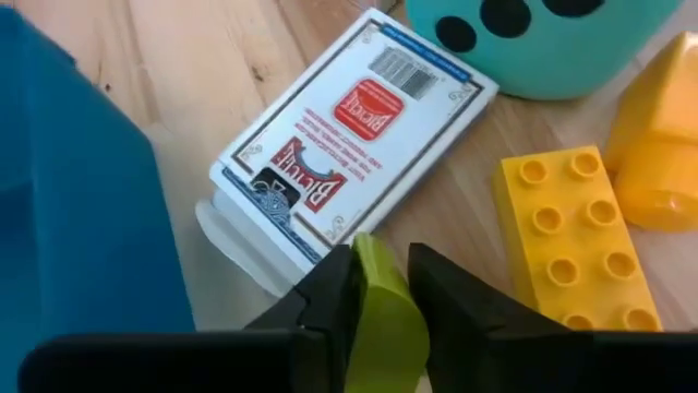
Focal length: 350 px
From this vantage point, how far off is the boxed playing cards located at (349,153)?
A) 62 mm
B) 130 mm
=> B) 130 mm
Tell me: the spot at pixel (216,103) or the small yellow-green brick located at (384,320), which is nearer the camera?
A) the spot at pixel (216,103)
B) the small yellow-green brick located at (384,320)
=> B) the small yellow-green brick located at (384,320)
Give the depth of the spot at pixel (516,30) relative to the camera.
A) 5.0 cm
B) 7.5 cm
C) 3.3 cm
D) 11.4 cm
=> D) 11.4 cm
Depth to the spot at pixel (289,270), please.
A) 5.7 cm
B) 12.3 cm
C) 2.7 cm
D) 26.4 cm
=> B) 12.3 cm
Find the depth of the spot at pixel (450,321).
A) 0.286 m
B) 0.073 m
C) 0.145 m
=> B) 0.073 m
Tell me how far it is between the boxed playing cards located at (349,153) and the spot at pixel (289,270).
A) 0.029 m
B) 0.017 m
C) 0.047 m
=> C) 0.047 m
